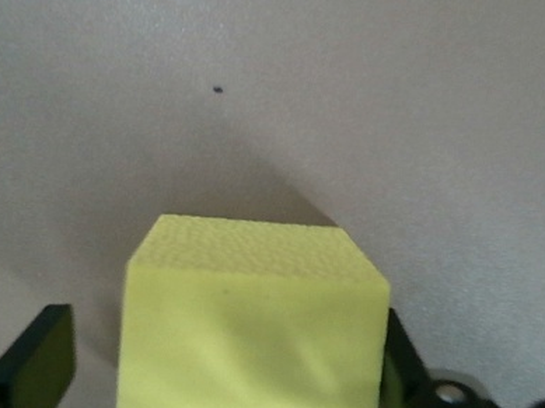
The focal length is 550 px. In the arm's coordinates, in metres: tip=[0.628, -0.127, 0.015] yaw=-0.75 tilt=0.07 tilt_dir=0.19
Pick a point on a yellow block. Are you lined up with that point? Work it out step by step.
Yellow block: at (250, 337)
Where the gripper would land: (219, 346)
Gap right in the picture ≈ 0.008 m
Gap up in the picture ≈ 0.018 m
Picture right, in the arm's axes = (cos(yaw), sin(yaw)) = (cos(-0.75), sin(-0.75)) = (0.732, -0.682)
Picture up, in the arm's axes = (-sin(yaw), cos(yaw)) = (0.682, 0.732)
Move = gap right × picture right + gap up × picture up = 0.008 × (0.732, -0.682) + 0.018 × (0.682, 0.732) = (0.018, 0.008) m
New position = tip + move = (0.628, -0.127) + (0.018, 0.008) = (0.646, -0.119) m
Distance to move = √(0.018² + 0.008²) = 0.01970 m
Lined up (within 0.02 m)? 0.01970 < 0.02, so yes
